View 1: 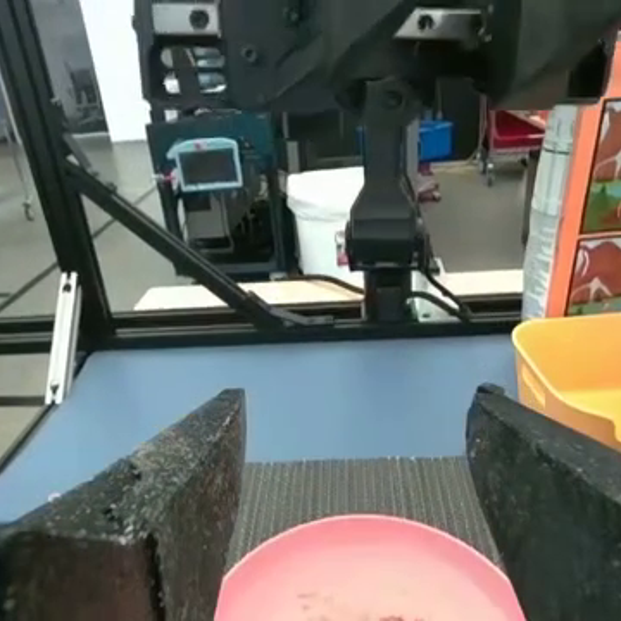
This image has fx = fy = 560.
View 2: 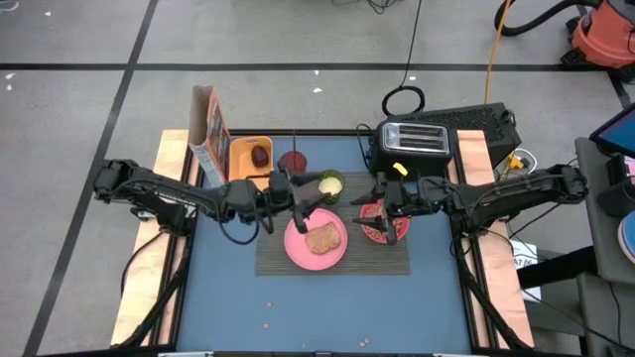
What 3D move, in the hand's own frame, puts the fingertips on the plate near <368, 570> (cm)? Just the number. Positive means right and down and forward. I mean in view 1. (+3.4, +22.7, +18.4)
